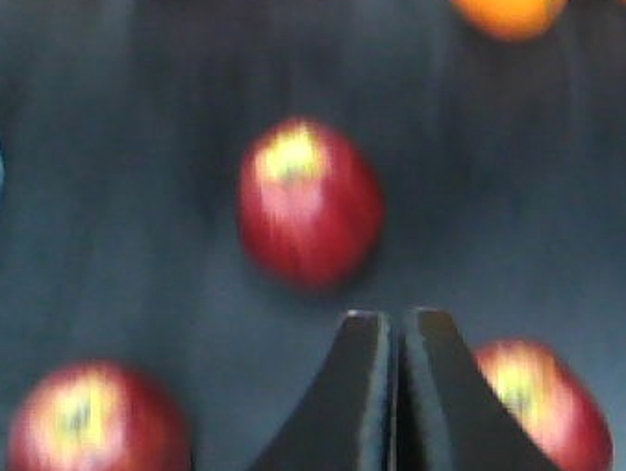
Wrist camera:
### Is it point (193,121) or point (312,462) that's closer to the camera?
Point (312,462).

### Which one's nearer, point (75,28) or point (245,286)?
Point (245,286).

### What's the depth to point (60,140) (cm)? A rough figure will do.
57 centimetres.

